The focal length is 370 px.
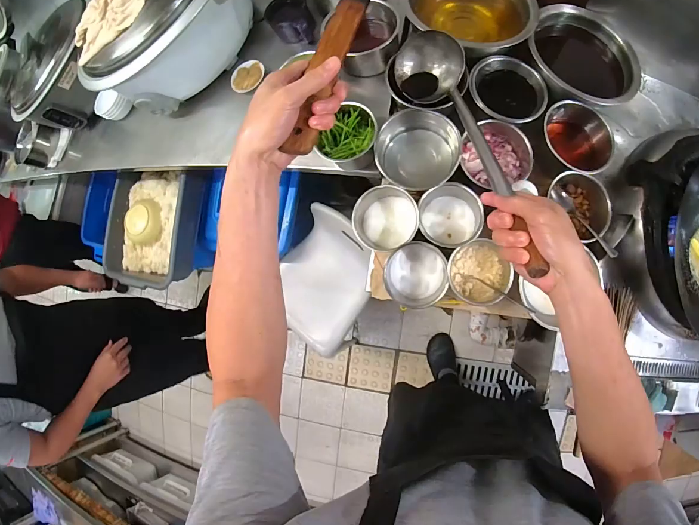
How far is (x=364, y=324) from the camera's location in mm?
1516

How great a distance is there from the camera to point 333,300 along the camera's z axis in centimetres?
104.9

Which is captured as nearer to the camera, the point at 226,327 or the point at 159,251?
the point at 226,327

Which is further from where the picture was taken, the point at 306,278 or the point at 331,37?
the point at 306,278

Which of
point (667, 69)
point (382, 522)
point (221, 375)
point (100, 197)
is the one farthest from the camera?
point (100, 197)

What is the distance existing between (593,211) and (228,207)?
2.254 ft

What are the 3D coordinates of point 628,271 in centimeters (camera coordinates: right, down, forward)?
(62.9, 1.2, 65.8)

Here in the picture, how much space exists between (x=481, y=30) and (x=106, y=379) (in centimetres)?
122.6

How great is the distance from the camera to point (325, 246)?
3.555 ft

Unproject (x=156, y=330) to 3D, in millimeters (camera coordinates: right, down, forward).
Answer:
(-679, 224, 1139)

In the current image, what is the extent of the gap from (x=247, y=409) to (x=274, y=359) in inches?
3.16

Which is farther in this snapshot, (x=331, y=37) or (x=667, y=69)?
(x=667, y=69)

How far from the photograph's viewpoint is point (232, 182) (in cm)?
36.5

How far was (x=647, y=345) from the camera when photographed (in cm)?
66.6

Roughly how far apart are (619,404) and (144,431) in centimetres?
212.7

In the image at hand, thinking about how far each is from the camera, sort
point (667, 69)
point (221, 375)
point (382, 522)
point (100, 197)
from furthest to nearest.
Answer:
point (100, 197) → point (667, 69) → point (221, 375) → point (382, 522)

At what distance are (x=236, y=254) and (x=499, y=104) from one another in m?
0.576

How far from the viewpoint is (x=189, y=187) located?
96.8 centimetres

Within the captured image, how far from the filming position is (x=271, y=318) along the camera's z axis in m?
0.404

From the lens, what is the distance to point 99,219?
1.314 m

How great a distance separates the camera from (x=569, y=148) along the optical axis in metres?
0.652

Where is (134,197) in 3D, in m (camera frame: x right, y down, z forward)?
(-0.732, -0.224, 1.078)

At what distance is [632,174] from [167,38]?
102.7cm
